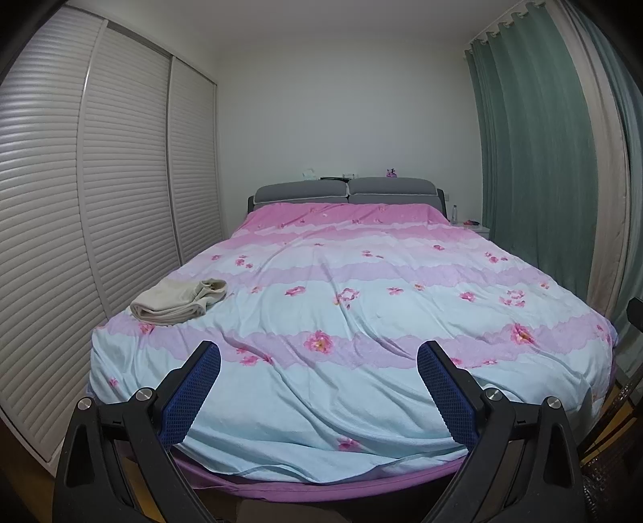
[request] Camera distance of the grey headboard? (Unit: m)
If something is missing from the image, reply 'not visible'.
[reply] The grey headboard sits about 2.21 m away.
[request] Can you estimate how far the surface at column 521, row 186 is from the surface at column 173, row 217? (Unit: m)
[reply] Estimated: 2.91 m.
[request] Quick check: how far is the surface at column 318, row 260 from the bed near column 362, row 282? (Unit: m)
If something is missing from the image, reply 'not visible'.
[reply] I'd say 0.25 m.
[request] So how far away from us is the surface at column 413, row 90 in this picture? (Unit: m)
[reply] Close to 1.96 m.
